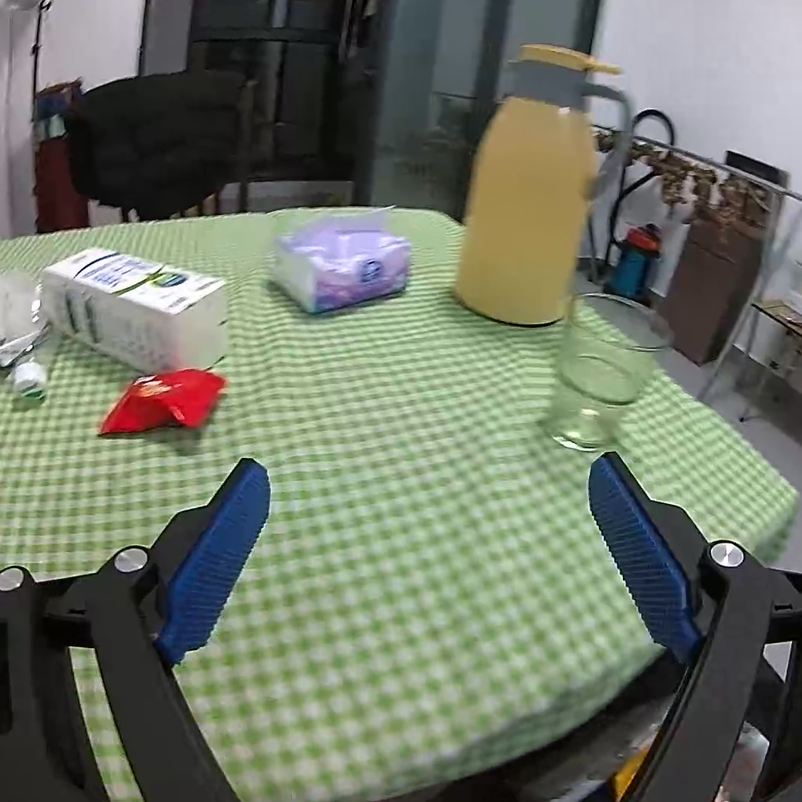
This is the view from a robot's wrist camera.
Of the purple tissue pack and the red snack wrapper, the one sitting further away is the purple tissue pack.
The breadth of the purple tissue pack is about 0.100 meters.
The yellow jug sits 0.470 meters from the camera.
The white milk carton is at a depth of 0.331 meters.
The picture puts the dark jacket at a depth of 0.949 meters.
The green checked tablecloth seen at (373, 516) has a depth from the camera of 0.280 meters.
